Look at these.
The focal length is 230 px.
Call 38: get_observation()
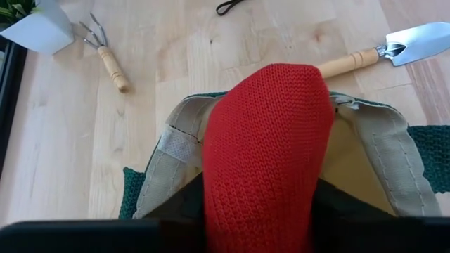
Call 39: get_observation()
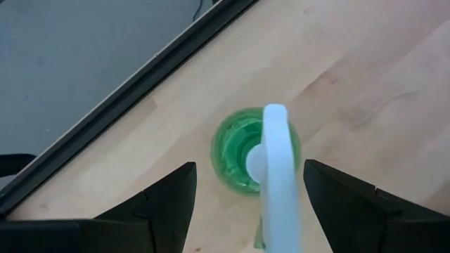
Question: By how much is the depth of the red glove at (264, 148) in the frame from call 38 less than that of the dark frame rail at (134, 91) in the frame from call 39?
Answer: 7.3 inches

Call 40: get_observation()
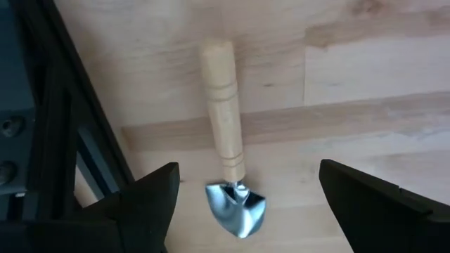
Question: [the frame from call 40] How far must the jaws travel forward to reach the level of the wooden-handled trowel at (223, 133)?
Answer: approximately 1.8 inches

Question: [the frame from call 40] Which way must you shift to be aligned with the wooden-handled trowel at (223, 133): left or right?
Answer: left

